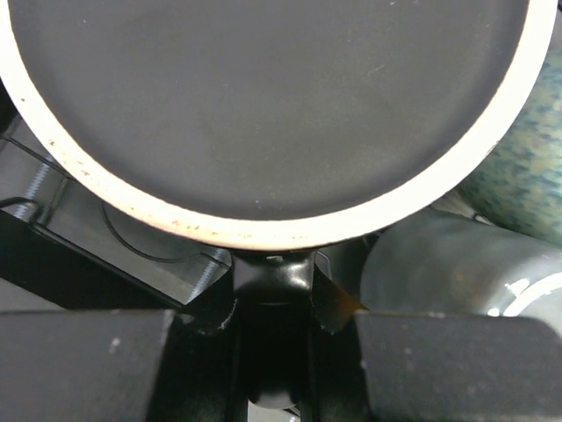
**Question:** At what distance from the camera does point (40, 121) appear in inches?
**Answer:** Around 2.9 inches.

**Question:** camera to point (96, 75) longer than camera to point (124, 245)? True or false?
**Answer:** False.

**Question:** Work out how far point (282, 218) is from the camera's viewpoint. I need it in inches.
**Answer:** Looks like 2.7 inches.

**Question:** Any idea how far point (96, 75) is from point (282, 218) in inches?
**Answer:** Roughly 2.1 inches.

